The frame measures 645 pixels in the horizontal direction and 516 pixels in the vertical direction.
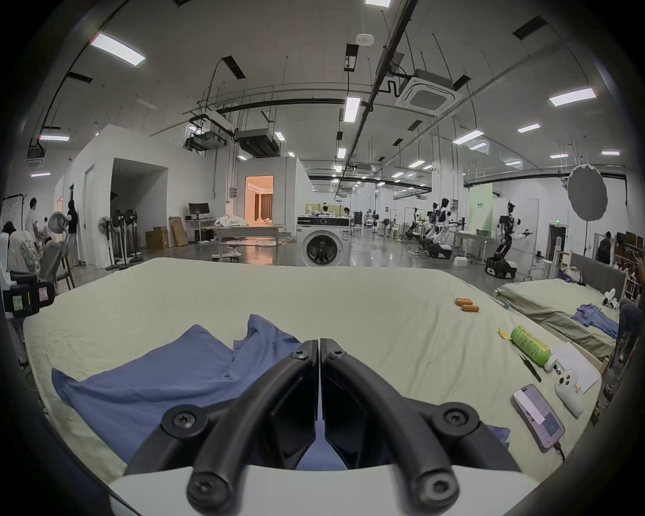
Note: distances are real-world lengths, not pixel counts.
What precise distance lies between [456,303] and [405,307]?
0.764ft

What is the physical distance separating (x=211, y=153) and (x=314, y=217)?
6.252 meters

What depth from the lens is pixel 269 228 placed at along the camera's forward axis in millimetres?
2046

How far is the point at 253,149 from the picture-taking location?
17.803 ft

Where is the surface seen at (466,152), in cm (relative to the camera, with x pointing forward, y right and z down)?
(651.3, 689.4, -512.1)

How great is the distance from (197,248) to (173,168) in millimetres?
2579

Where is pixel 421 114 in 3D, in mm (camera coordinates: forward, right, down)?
(5317, 3770, -5538)

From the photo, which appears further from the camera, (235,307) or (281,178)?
(281,178)

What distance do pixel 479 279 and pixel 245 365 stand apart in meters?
3.745

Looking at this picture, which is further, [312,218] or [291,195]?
[291,195]

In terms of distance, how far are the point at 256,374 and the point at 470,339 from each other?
0.526 meters

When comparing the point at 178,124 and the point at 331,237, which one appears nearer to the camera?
the point at 331,237

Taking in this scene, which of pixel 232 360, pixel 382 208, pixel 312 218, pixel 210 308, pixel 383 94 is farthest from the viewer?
pixel 382 208

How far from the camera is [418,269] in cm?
106.6

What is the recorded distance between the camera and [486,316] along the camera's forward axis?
48.1 centimetres

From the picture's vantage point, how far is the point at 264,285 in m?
0.752

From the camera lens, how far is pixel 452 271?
312.5cm

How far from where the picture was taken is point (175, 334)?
1.202 feet

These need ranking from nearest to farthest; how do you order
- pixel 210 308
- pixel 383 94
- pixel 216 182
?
pixel 210 308, pixel 383 94, pixel 216 182

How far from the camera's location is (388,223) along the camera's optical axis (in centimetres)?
737.4

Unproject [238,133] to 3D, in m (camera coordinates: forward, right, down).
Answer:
(4.820, -2.671, -3.941)

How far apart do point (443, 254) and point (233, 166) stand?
24.123ft

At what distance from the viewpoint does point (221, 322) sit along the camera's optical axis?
0.456 meters
